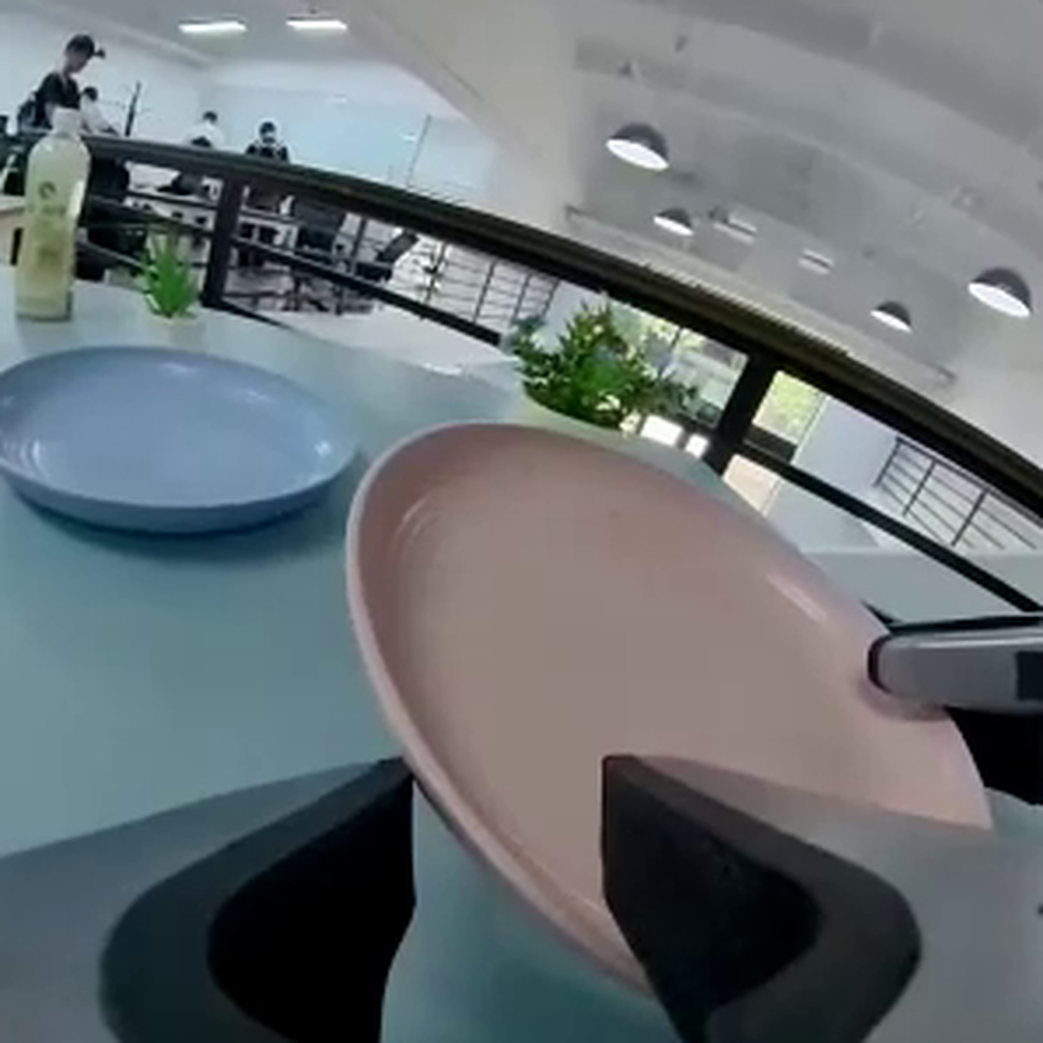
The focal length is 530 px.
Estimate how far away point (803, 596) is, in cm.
19.8
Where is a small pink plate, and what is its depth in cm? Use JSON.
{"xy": [561, 603], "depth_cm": 16.1}
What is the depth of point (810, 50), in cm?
299.3
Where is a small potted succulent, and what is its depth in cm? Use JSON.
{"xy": [607, 379], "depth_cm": 44.0}
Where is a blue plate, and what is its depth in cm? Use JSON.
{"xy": [110, 435], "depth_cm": 30.6}
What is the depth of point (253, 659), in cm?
20.8
